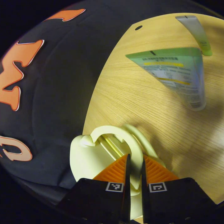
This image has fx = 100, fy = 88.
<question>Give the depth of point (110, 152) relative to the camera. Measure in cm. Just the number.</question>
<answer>18.5</answer>
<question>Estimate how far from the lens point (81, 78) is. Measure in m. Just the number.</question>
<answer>0.525</answer>
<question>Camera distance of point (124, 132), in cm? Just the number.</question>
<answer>15.7</answer>
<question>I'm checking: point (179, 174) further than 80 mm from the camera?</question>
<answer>Yep</answer>
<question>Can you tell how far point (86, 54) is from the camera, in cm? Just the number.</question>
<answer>48.6</answer>
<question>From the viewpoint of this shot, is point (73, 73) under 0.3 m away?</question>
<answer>Nope</answer>
